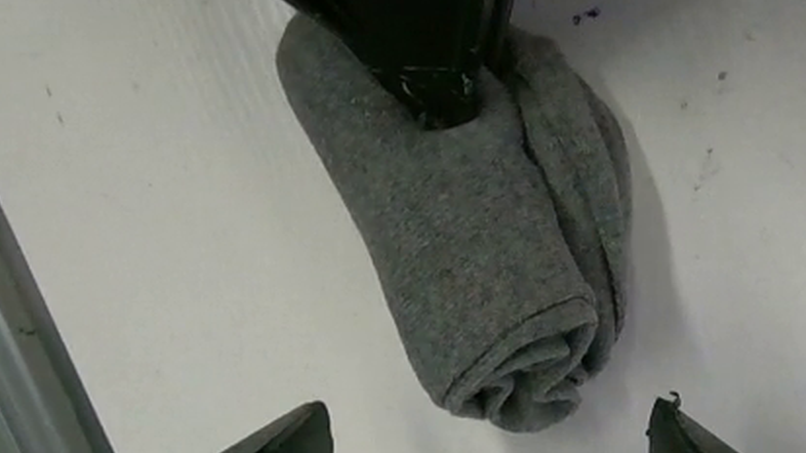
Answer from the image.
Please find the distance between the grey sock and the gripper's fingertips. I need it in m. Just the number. 0.040
